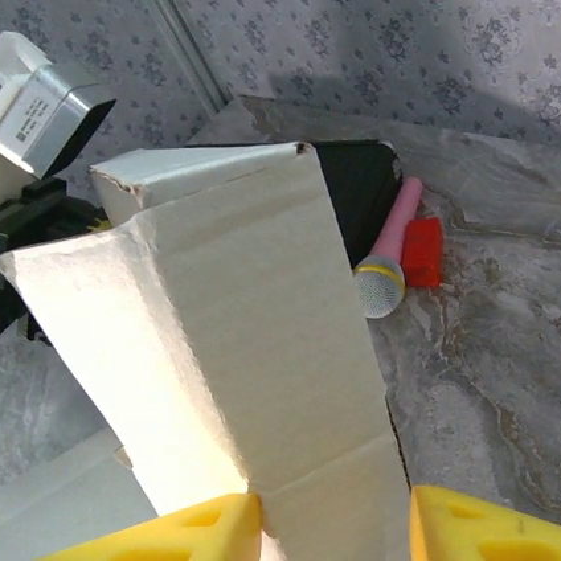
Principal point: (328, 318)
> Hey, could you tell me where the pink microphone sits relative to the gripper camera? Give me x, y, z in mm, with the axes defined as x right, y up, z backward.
(42, 35, -448)
